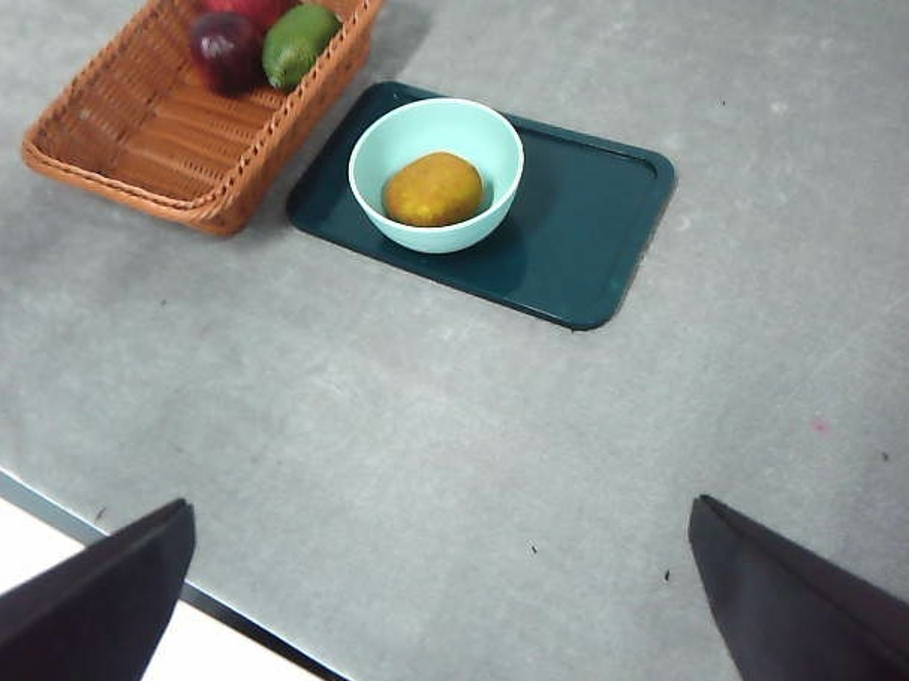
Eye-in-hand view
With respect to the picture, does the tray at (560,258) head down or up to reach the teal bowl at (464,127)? Up
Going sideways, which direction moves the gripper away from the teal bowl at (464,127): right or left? Left
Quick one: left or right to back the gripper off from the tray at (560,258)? Left
